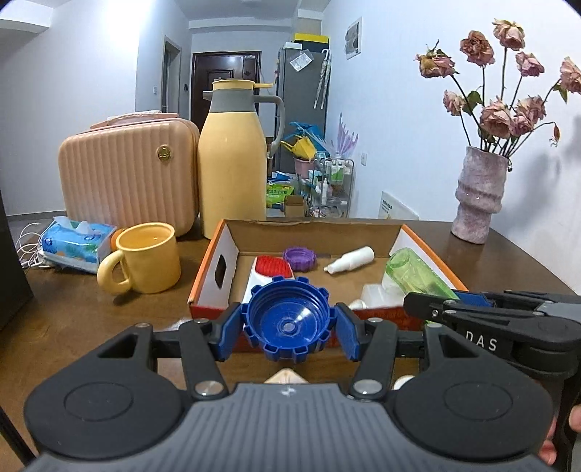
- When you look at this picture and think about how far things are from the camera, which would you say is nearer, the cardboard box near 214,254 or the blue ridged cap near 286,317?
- the blue ridged cap
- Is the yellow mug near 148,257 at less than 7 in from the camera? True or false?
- false
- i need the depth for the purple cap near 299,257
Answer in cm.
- 44.4 cm
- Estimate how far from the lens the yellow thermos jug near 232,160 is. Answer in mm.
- 461 mm
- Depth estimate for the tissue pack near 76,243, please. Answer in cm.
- 35.5 cm
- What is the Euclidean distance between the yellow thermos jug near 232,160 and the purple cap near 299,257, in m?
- 0.208 m
